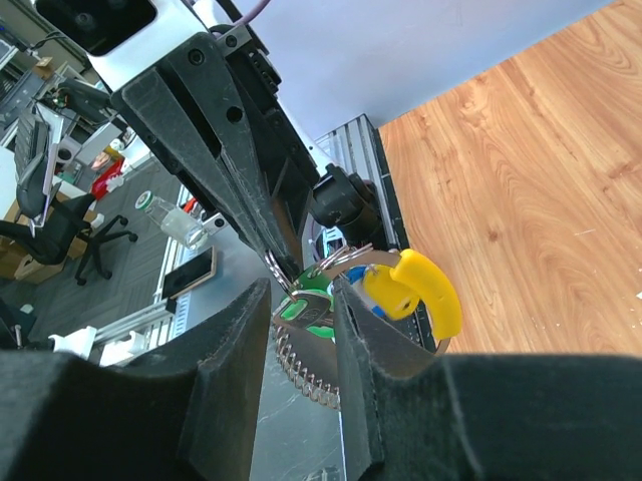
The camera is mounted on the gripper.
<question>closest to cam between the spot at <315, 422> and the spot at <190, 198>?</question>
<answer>spot at <315, 422></answer>
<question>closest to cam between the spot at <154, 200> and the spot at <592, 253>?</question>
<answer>spot at <592, 253></answer>
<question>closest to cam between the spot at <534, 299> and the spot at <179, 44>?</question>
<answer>spot at <179, 44></answer>
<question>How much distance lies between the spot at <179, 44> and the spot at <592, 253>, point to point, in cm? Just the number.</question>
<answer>48.4</answer>
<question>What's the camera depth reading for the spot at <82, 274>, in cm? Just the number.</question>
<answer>327.5</answer>
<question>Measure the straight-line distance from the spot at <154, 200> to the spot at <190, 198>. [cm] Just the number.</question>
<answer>26.1</answer>
